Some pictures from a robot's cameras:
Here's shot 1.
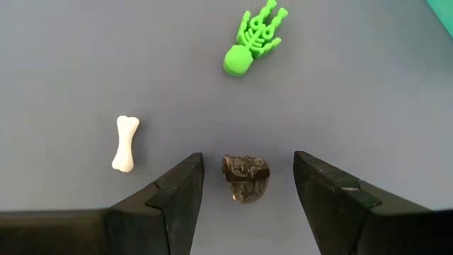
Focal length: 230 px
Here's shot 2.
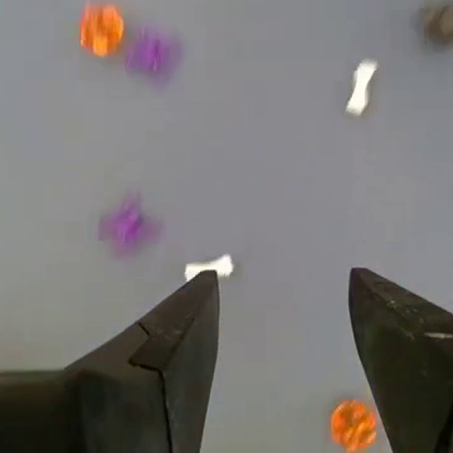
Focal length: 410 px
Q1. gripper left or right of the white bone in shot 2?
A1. left

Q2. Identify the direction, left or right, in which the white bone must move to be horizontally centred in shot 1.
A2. right

